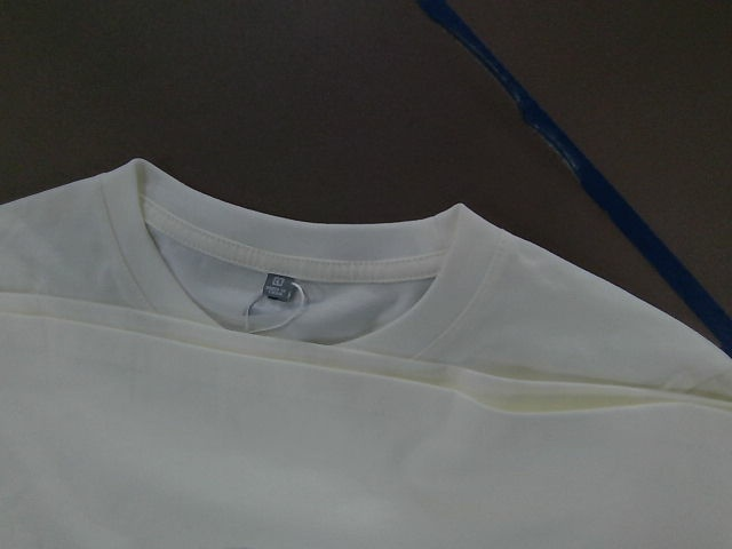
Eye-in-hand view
Length of the straight line joining the small grey label near column 278, row 287 and the collar near column 344, row 268? Roughly is fine. Tell me briefly.
My estimate is 36 mm.

Tell me the distance from the viewpoint to the small grey label near column 278, row 287. Roughly is fine. Tell me briefly.
That's 267 mm.

what's the real distance the spot at pixel column 480, row 263 to the spot at pixel column 45, row 204
Roughly is fine. Tell me briefly.
Around 232 mm, point to point.

From the spot at pixel column 594, row 264, how far is the spot at pixel column 423, row 216? Roughly is fine. Tell me briefly.
That's roughly 82 mm.

Is the gap between the camera and the collar near column 344, row 268 smaller than 600 mm? Write 1 for yes and 0 for no.
1

Please estimate how far the spot at pixel column 143, row 411 lies from the spot at pixel column 329, row 233. Roughly is fine. Tell me briefly.
Roughly 143 mm.

